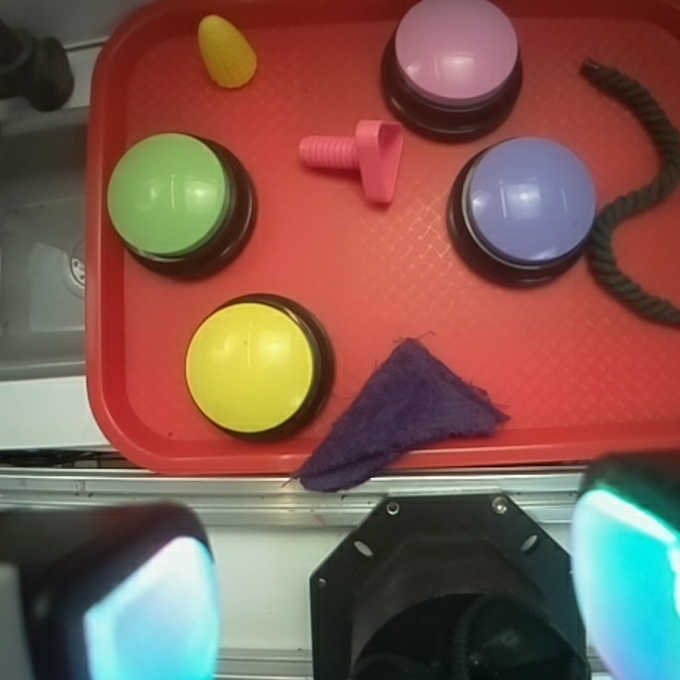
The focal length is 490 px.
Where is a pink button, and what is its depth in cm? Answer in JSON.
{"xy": [455, 57], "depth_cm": 26.7}
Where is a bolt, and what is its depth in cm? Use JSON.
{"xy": [359, 153], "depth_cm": 26.2}
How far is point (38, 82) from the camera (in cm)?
28.5
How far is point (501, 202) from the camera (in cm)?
26.6
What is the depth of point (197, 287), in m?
0.296
